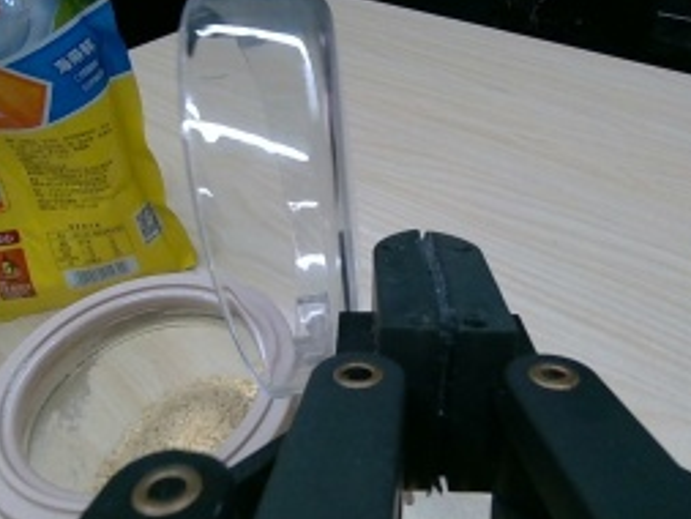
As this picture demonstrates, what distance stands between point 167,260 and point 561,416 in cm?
27.6

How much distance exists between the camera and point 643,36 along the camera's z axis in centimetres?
156.8

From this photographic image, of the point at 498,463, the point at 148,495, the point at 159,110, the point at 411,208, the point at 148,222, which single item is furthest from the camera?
the point at 159,110

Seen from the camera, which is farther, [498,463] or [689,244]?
[689,244]

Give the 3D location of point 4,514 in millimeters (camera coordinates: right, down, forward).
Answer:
(-73, 55, 131)

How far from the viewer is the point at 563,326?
0.278 meters

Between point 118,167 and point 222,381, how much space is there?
12.7 cm

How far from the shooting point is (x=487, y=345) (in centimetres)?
8.1

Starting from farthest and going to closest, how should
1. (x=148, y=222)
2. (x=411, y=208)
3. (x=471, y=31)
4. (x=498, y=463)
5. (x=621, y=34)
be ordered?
(x=621, y=34) > (x=471, y=31) > (x=411, y=208) > (x=148, y=222) > (x=498, y=463)

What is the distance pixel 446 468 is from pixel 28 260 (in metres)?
0.267

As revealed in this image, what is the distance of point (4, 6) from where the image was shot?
0.726 feet

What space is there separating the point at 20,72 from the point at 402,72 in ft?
1.076

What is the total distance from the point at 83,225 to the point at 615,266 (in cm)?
26.7

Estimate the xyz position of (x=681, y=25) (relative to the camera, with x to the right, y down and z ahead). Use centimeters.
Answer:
(103.0, -71.6, 174.8)

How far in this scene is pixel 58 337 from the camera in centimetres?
16.8

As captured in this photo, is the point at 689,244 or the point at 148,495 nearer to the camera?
the point at 148,495

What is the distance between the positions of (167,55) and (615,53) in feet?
4.896

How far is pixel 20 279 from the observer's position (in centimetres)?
29.6

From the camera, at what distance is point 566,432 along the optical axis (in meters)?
0.063

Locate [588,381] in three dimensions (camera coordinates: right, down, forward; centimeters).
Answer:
(3.0, 1.5, 7.2)

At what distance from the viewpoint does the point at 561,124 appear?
0.420 meters

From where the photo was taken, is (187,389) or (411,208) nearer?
(187,389)

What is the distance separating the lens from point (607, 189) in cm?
35.7
